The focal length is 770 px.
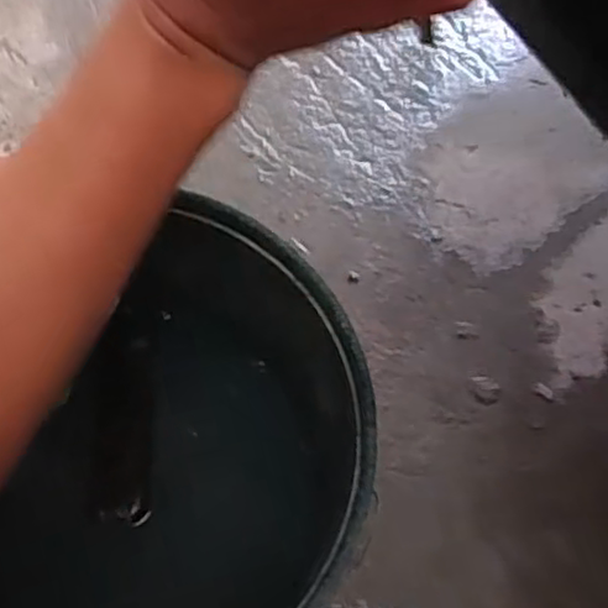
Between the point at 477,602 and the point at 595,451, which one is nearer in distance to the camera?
the point at 477,602

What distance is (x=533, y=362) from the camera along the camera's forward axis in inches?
31.12

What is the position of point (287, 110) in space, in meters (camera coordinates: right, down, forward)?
(-0.021, -0.222, 0.910)

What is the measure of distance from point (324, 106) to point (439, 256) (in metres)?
0.23

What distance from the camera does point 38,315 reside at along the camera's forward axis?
0.27m

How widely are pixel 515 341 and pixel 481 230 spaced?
133 mm

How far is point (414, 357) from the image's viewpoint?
78.0 centimetres

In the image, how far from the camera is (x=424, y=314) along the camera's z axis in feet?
2.63

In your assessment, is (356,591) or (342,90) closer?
(356,591)

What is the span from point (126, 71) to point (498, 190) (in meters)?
0.67

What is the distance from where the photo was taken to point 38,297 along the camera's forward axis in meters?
0.27

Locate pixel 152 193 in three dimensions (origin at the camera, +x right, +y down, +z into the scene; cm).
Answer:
(-5.7, -4.1, 28.7)

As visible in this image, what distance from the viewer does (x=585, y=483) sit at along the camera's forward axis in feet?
2.42

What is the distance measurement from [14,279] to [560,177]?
0.75 meters

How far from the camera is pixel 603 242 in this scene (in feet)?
2.86

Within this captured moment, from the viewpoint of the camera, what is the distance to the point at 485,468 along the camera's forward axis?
28.86 inches

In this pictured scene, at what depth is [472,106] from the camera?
3.088ft

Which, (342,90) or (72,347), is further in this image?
(342,90)

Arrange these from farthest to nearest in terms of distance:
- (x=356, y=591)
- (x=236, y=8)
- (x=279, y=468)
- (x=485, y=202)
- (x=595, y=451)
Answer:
1. (x=485, y=202)
2. (x=595, y=451)
3. (x=356, y=591)
4. (x=279, y=468)
5. (x=236, y=8)

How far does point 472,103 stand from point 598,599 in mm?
562

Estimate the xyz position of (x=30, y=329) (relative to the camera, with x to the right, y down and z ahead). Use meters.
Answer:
(-0.099, 0.009, 0.271)

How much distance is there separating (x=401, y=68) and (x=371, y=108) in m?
0.07

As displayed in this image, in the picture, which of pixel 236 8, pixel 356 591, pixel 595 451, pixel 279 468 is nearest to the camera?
pixel 236 8
